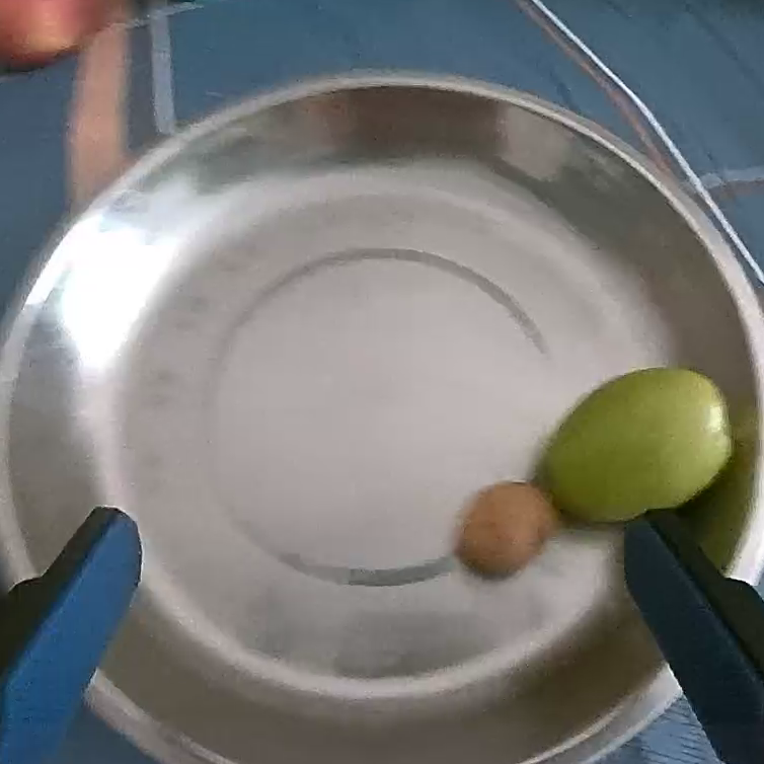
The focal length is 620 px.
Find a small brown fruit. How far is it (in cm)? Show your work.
Pixel: (506, 530)
Edge pixels: (463, 565), (542, 492)
Size in the image = √((542 − 463)² + (565 − 492)²) = 108 px
True size ≈ 2.8 cm
Depth = focal length × true size ÷ size in the image = 620 × 2.8 ÷ 108 = 16.1 cm
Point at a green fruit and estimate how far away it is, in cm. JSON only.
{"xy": [640, 446], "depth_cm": 14.7}
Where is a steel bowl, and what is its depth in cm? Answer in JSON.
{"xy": [281, 152], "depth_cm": 22.0}
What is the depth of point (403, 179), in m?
0.225
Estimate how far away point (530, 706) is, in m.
0.132
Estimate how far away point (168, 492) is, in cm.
17.7
